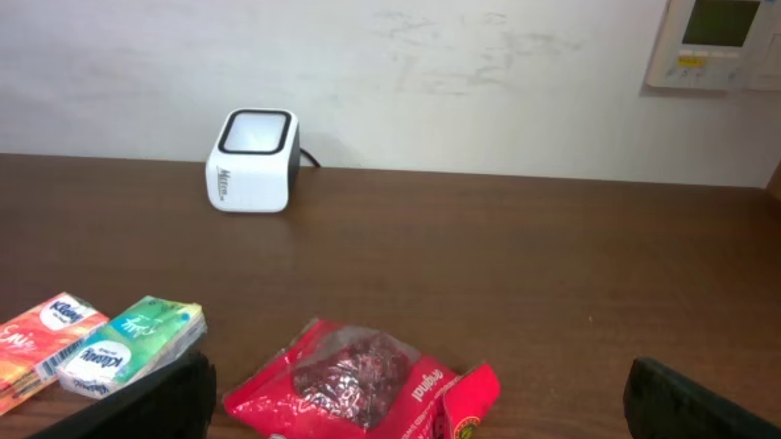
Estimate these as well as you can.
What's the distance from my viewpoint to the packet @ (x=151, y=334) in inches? 11.3
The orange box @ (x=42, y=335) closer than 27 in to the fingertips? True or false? True
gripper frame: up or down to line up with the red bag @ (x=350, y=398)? down
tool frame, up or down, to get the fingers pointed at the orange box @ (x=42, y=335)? down
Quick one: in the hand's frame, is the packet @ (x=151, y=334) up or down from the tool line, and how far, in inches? down: 4.7
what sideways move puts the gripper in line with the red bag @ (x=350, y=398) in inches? left: 1.6
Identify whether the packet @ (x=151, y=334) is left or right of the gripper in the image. left
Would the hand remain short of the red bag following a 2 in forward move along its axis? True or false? True
